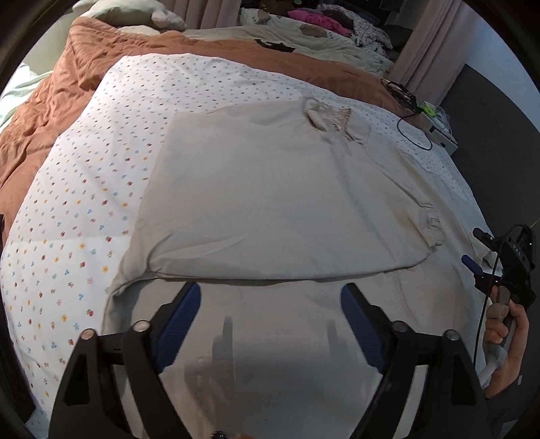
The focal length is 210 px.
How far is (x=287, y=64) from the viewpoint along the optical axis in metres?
0.441

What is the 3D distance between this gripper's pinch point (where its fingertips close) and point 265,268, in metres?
0.058

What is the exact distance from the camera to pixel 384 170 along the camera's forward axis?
34.4cm

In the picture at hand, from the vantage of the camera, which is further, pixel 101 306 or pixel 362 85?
pixel 362 85

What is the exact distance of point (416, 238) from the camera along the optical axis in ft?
0.832

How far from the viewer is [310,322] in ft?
0.562

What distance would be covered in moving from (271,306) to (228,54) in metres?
0.585

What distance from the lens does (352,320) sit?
0.297 feet

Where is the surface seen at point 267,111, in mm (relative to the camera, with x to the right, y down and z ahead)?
(0, -218, 344)

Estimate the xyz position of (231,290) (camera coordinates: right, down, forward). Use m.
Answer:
(-0.033, 0.055, 0.178)

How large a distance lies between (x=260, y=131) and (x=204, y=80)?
0.801 ft

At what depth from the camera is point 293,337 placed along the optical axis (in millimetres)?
160

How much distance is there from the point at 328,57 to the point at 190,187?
0.788 metres

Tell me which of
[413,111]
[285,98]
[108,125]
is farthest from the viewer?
[413,111]

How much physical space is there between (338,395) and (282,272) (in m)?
0.136

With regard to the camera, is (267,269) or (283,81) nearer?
(267,269)

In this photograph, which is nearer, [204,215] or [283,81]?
[204,215]

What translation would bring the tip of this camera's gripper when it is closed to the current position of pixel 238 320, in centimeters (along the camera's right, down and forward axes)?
(-2.5, 4.3, 3.1)

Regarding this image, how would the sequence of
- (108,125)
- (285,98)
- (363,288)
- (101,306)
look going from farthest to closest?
1. (285,98)
2. (108,125)
3. (363,288)
4. (101,306)

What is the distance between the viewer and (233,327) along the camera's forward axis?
0.516 ft

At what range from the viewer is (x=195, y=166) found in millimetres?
243

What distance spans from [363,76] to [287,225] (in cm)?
64.6

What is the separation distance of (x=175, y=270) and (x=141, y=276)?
0.115 feet

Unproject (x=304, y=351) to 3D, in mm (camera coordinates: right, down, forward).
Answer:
(32, 107, 155)

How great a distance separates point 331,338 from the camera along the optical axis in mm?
168

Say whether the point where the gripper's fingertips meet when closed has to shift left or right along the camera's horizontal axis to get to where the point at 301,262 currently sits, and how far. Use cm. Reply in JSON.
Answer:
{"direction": "right", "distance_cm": 3.4}

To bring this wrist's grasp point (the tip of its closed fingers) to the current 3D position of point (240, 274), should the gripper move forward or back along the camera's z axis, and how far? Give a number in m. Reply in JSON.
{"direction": "forward", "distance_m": 0.052}
